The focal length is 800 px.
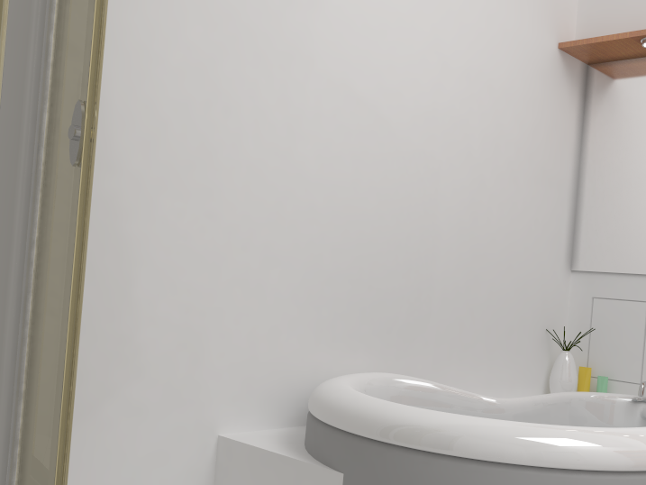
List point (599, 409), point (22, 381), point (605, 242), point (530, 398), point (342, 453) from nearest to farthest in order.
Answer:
point (22, 381) → point (342, 453) → point (530, 398) → point (599, 409) → point (605, 242)

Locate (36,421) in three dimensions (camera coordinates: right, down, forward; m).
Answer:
(-0.49, 0.31, 1.38)

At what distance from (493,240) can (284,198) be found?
105 cm

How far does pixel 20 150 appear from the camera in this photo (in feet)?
4.76

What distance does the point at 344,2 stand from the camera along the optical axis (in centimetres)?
236

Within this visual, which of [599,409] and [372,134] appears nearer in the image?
[372,134]

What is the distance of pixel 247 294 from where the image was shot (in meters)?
2.13

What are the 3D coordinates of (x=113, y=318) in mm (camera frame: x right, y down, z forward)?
(-480, 176, 1850)

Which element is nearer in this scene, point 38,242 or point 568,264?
point 38,242

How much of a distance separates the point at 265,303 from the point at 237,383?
23 cm

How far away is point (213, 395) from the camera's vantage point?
2057 millimetres

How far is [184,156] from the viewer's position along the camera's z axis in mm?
1978

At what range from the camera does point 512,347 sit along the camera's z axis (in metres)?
3.07

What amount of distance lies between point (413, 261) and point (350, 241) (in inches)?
12.5

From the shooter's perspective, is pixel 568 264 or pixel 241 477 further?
pixel 568 264

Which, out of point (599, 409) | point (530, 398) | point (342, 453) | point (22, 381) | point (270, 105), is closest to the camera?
point (22, 381)

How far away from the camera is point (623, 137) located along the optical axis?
328cm

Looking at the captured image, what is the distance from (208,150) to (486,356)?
56.7 inches

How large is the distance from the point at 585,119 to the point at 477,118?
80 centimetres

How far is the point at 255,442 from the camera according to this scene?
6.61 feet

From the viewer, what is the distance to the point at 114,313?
6.07ft

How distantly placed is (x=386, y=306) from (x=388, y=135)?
21.2 inches

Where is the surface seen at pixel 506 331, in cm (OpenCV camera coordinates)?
(71, 34, 304)
